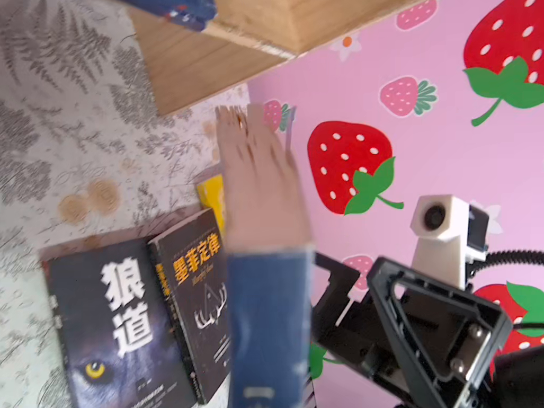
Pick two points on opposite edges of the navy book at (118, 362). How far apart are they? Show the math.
True span: about 12.8 cm
Edges: (66, 375), (180, 349)
Span in pixels = sqrt((180 - 66)^2 + (375 - 349)^2) = 117 px
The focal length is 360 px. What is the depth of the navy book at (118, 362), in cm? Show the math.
Depth = focal length * true span / span in pixels = 360 * 12.8 / 117 = 39.4 cm
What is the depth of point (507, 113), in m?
0.554
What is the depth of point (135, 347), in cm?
38.1
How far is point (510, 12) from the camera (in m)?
0.545
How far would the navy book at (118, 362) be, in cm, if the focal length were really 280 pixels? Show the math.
Depth = focal length * true span / span in pixels = 280 * 12.8 / 117 = 30.6 cm
